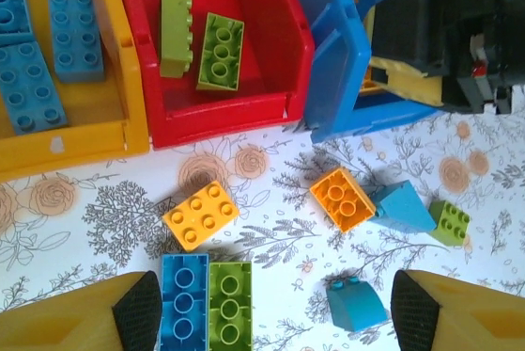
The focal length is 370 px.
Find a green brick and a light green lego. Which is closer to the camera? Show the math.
Green brick: pixel (231, 342), depth ≈ 24.8 cm
Light green lego: pixel (452, 221), depth ≈ 34.0 cm
Comparison: 24.8 < 34.0
Closer: green brick
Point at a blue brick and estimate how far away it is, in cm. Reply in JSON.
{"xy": [1, 16], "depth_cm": 24.8}
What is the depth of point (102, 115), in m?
0.273
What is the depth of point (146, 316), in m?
0.085
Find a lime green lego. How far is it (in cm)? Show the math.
Position in the image: (223, 40)
Opposite edges: (202, 50), (240, 55)
Span in pixels = √((240 - 202)² + (55 - 50)²) = 38 px
True span ≈ 3.1 cm
Depth = focal length × true span / span in pixels = 370 × 3.1 / 38 = 30.2 cm
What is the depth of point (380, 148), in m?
0.357
